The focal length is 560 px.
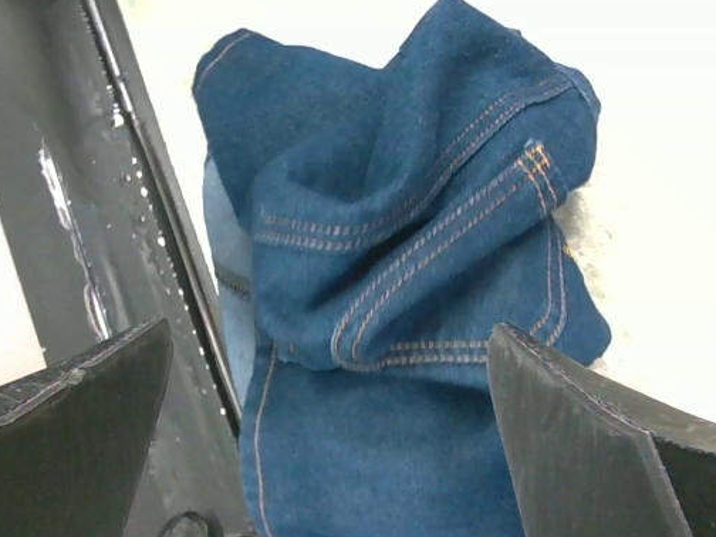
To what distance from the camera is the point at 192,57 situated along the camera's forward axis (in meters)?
0.386

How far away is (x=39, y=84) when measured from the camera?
0.410 m

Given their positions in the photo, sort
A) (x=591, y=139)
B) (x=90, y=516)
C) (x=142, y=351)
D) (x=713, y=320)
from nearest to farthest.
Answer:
(x=90, y=516), (x=142, y=351), (x=591, y=139), (x=713, y=320)

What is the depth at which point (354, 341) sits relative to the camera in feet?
0.670

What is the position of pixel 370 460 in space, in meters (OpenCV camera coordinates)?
(0.006, 0.097, 0.283)

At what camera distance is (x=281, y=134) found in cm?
29.9

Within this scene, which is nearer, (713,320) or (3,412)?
(3,412)

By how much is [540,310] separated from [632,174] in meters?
0.116

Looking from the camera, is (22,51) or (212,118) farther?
(22,51)

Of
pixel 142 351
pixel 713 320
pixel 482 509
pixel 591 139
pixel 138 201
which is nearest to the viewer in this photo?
pixel 142 351

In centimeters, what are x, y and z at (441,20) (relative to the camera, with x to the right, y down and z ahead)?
(3.4, -10.3, 23.0)

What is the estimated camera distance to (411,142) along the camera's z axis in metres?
0.206

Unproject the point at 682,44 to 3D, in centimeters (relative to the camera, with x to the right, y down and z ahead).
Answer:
(18.3, -12.6, 31.5)

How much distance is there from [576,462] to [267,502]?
0.247 metres

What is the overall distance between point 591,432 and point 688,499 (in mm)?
24

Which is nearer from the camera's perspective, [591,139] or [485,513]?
[591,139]

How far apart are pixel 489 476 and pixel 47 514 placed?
22.6 centimetres

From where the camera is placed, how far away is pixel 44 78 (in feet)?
1.343

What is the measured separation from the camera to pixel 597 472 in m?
0.085

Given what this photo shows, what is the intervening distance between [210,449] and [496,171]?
0.254 metres

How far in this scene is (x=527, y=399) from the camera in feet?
0.383

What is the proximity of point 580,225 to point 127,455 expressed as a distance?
0.274 m

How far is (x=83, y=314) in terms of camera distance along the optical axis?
38.4cm
